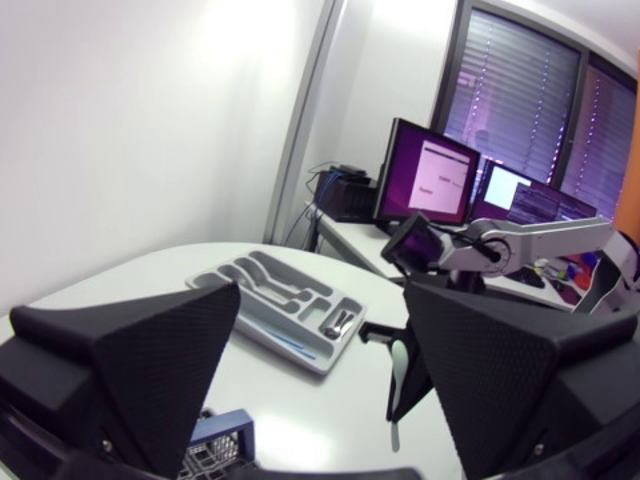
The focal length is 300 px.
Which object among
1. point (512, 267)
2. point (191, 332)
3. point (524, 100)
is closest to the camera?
point (191, 332)

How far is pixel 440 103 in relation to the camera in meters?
1.962

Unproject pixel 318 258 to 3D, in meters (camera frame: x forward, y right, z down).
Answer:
(1.042, -0.007, 0.062)

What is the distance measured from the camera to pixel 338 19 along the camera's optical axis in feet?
2.518

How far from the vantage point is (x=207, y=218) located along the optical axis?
1.021 metres

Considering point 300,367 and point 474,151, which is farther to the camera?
point 474,151

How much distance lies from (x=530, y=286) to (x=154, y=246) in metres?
1.639

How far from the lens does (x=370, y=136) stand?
2.150 meters

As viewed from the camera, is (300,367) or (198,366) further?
(300,367)

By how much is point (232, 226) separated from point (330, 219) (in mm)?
499

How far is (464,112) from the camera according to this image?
78.18 inches

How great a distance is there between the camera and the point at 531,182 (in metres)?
1.470

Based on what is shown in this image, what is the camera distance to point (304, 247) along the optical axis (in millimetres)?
1701

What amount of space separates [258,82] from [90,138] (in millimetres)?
674

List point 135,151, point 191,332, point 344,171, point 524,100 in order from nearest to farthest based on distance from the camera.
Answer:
1. point 191,332
2. point 135,151
3. point 344,171
4. point 524,100

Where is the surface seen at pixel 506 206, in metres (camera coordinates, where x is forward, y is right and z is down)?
(1.562, 1.116, -0.186)

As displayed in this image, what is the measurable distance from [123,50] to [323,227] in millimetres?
1175

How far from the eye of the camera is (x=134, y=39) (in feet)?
1.526

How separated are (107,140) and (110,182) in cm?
10.2

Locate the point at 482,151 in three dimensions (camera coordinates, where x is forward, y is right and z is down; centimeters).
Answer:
(203.2, 125.9, -66.9)

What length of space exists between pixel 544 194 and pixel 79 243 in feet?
7.038

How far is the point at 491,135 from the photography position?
77.56 inches

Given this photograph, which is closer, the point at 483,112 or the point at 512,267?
the point at 512,267
